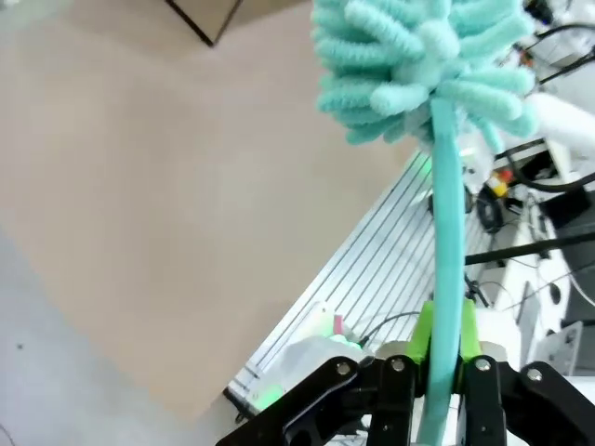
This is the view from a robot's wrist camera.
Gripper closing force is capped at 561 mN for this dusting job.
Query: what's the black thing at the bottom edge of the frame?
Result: The robot's gripper
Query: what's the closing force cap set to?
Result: 561 mN
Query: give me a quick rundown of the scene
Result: A black gripper with bright green parts is holding a teal duster up in front of the camera. Behind it there's a ridged silvery surface next to a plain tan area. The right side is cluttered with cables and assorted equipment.
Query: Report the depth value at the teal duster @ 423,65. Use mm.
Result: ~106 mm
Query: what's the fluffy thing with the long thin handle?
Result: It's a duster with soft, finger-like strands on its head.
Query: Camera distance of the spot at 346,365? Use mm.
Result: ~104 mm
